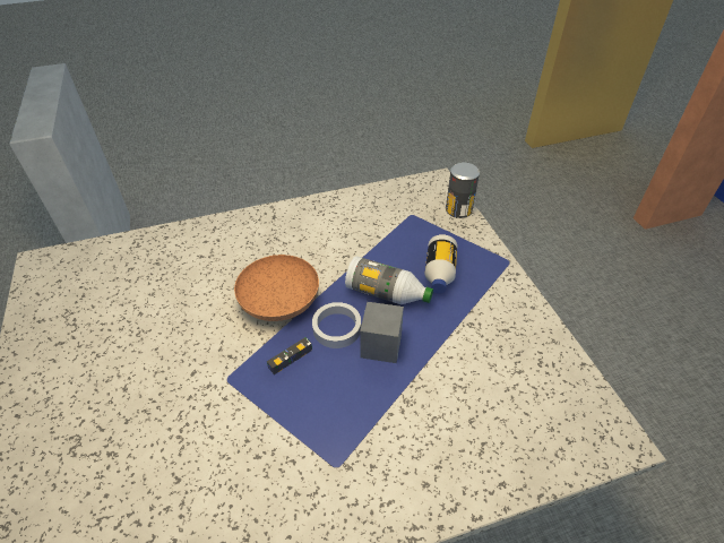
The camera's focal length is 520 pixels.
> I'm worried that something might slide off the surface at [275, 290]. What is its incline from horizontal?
0°
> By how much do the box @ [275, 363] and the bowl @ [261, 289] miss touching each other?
0.05 m
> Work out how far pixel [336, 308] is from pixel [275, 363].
0.17 m
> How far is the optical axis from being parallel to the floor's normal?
44°
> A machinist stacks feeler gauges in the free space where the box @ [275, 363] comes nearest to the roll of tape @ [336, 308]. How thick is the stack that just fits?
0.02 m
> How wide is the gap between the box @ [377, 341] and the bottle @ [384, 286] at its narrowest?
0.06 m
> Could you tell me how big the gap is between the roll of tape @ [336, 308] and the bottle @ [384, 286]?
0.04 m
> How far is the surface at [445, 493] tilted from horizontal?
0°
